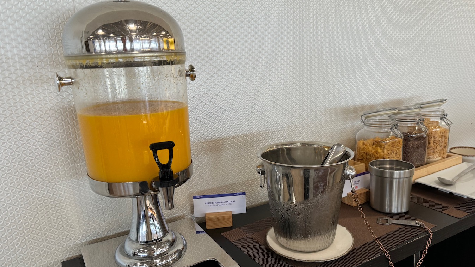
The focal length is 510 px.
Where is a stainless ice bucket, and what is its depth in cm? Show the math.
Location: (303, 192)
Opposite edges: (297, 141), (311, 251)
Size in pixels = √((311 - 297)² + (251 - 141)²) = 111 px
Actual size ≈ 21.3 cm
Distance from the camera = focal length × actual size / size in pixels = 510 × 21.3 / 111 = 97.9 cm
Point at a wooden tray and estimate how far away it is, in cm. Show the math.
Location: (415, 175)
Opposite edges: (341, 199), (462, 157)
Size in pixels = √((462 - 341)² + (199 - 157)²) = 128 px
Actual size ≈ 34.6 cm
Distance from the camera = focal length × actual size / size in pixels = 510 × 34.6 / 128 = 137.9 cm
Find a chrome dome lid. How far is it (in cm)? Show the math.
Location: (121, 31)
Opposite edges: (62, 33), (181, 31)
Size in pixels = √((181 - 62)² + (33 - 31)²) = 119 px
Actual size ≈ 19.8 cm
Distance from the camera = focal length × actual size / size in pixels = 510 × 19.8 / 119 = 84.9 cm
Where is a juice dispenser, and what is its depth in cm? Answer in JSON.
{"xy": [133, 116], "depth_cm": 86.6}
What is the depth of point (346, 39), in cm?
134.5
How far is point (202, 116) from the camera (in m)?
1.142
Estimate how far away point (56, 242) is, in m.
1.023
